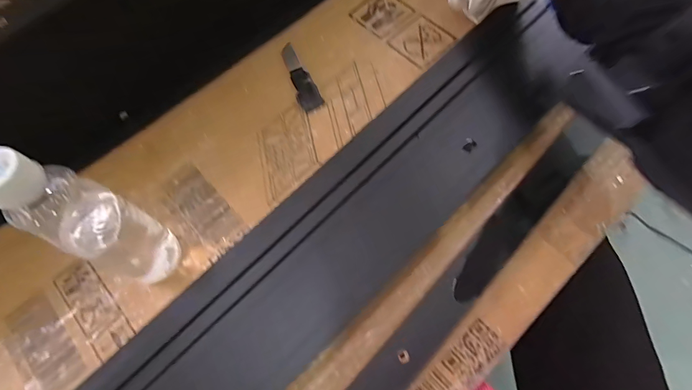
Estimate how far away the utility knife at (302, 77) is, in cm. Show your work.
Edge pixels: (283, 47), (315, 110)
True size across the view ≈ 8.3 cm
Apparent size = √((315 − 283)² + (110 − 47)²) = 71 px
Focal length ≈ 380 px
Distance from the camera = focal length × true size / apparent size = 380 × 8.3 / 71 = 44.4 cm
